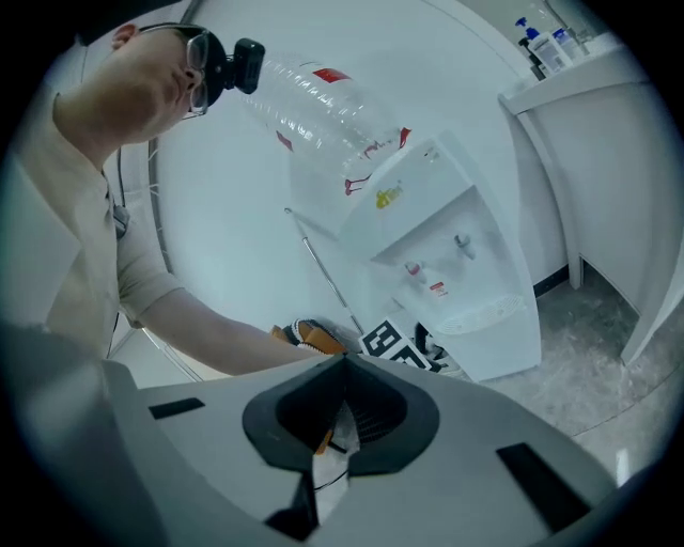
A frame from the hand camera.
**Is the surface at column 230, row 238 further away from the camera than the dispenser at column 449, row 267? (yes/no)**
Yes.

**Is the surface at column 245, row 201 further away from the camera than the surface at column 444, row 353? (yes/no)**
Yes.

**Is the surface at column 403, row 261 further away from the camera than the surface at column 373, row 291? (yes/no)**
No.

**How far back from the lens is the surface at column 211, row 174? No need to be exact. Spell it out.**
Seventy-two centimetres.

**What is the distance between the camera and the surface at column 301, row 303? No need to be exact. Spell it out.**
One hundred eight centimetres.

